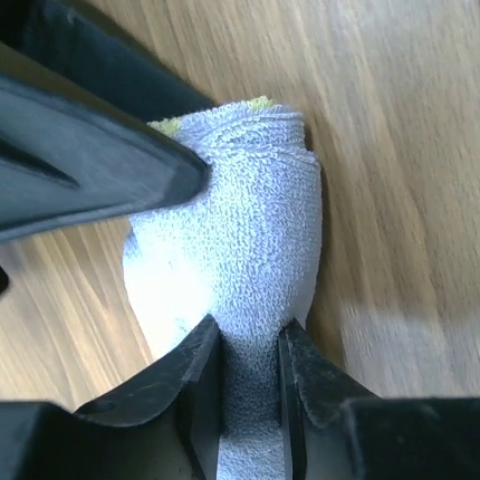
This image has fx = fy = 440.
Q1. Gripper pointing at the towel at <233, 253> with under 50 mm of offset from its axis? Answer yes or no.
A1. yes

